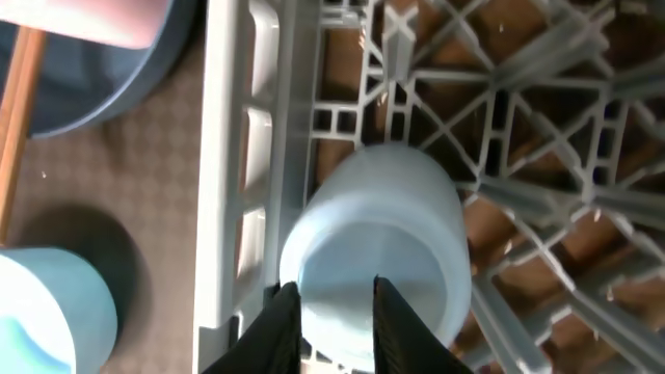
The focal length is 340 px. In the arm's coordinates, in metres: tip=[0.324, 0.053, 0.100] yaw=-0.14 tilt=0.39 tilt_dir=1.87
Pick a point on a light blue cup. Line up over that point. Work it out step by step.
Light blue cup: pixel (375, 239)
Going straight down, the gripper lands at: (330, 305)
Offset right in the image ~ 0.012 m
Offset up in the image ~ 0.020 m
Image right, in the arm's axes = (cos(yaw), sin(yaw)) = (cos(-0.14), sin(-0.14)) = (0.990, -0.140)
Image up, in the arm's axes = (-sin(yaw), cos(yaw)) = (0.140, 0.990)
Move = offset right * image right + offset up * image up = 0.012 * (0.990, -0.140) + 0.020 * (0.140, 0.990) = (0.015, 0.018) m
New position = tip + move = (0.324, 0.053) + (0.015, 0.018) = (0.339, 0.071) m
Length of the move = sqrt(0.015**2 + 0.018**2) = 0.023 m
Lined up before moving (within 0.02 m)? 0.023 >= 0.02, so no
